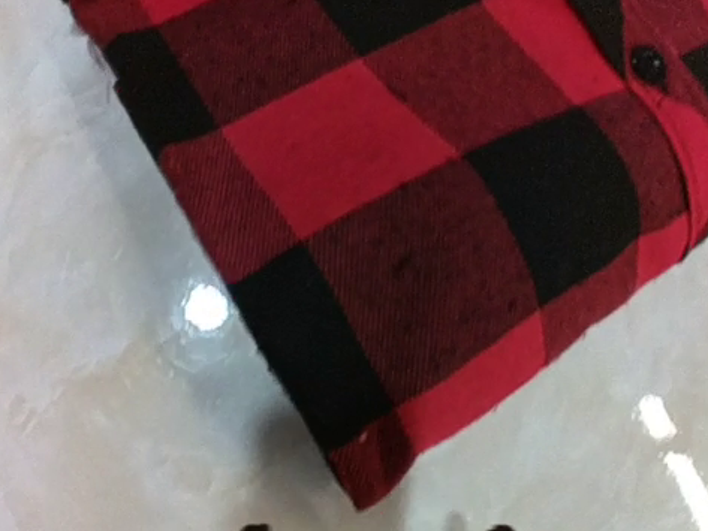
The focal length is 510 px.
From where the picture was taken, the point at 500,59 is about 4.7 in away.
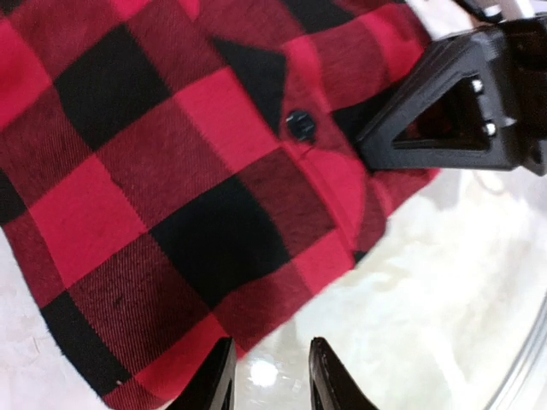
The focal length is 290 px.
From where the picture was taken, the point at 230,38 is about 4.6 in away.
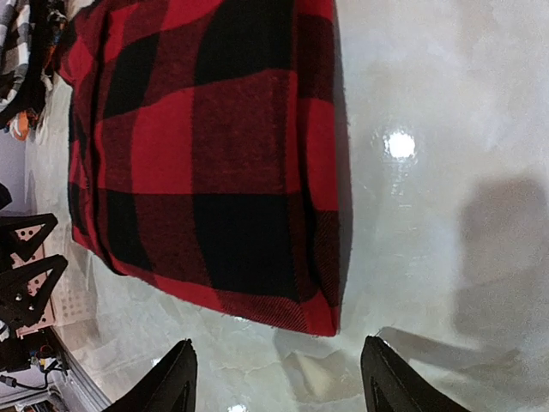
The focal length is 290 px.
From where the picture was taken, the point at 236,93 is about 3.9 in away.
